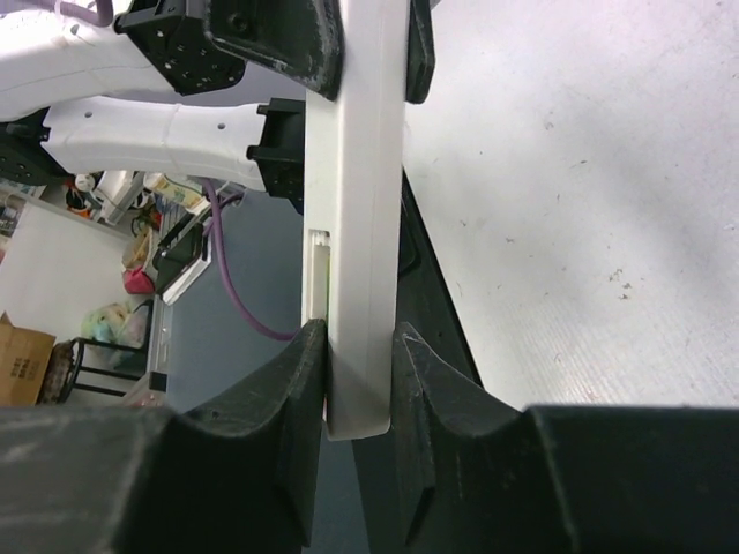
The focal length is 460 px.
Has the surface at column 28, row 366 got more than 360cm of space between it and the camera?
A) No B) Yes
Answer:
A
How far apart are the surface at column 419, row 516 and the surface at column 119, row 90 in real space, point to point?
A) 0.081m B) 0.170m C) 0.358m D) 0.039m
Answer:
C
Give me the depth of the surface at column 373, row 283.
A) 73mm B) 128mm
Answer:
B
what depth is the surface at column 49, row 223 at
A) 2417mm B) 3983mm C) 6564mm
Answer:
A
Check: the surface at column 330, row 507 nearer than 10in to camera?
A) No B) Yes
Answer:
A
